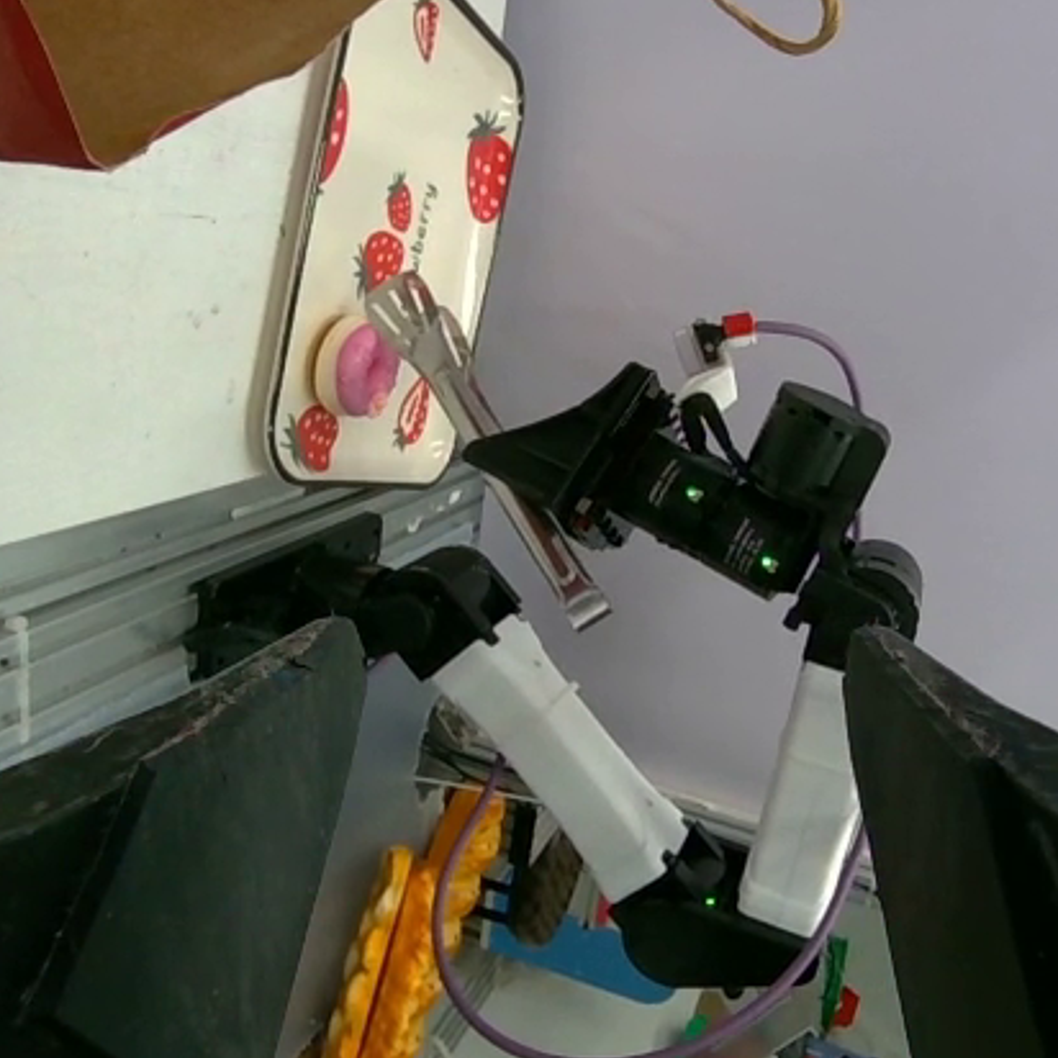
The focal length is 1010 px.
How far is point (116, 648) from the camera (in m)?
0.558
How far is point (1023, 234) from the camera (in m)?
0.784
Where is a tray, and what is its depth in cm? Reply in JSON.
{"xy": [412, 147], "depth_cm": 71.3}
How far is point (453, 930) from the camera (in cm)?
104.8
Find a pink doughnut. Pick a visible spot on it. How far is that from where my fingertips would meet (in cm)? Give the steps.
Where the fingertips would meet: at (600, 645), depth ~ 14.9 cm
Pink doughnut: at (355, 378), depth ~ 65.9 cm
Forward = object depth - fingertip depth = 65.9 - 14.9 = 51.0 cm
Right of the fingertips ~ -17.8 cm
Down from the fingertips ~ -11.6 cm
Total distance = sqrt(forward**2 + right**2 + down**2) = sqrt(51.0**2 + (-17.8)**2 + (-11.6)**2) = 55.2 cm
